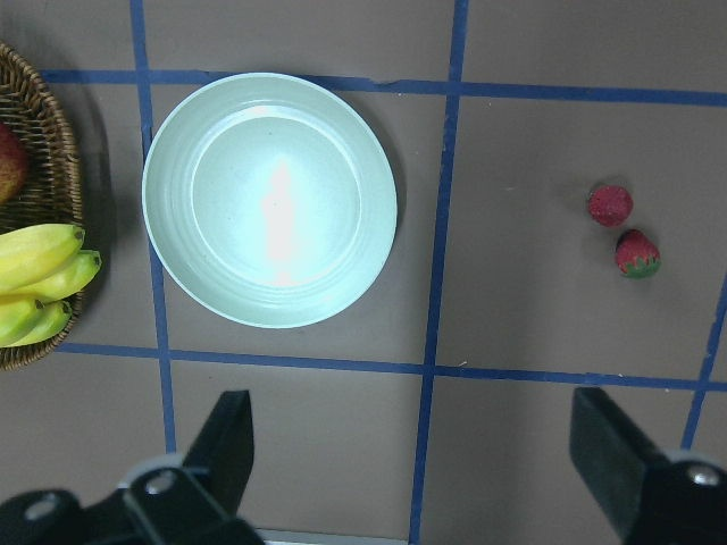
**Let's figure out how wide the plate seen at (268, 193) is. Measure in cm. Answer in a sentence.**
The plate seen at (268, 193) is roughly 19.7 cm across.

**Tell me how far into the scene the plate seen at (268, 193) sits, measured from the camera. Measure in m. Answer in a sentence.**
The camera sees the plate seen at (268, 193) at a depth of 0.428 m.

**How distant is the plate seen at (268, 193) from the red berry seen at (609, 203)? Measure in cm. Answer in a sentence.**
Taking depth into account, the red berry seen at (609, 203) and the plate seen at (268, 193) are 26.4 cm apart.

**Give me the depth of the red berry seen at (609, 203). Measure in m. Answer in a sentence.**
The depth of the red berry seen at (609, 203) is 0.399 m.

